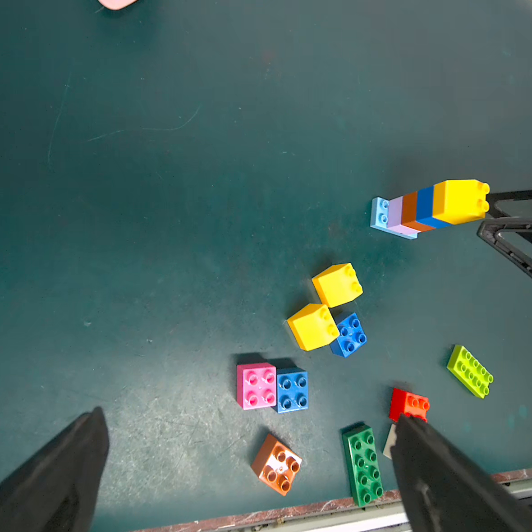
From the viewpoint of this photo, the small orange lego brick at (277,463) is 26 cm away.
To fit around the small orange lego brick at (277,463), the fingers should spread 4 cm.
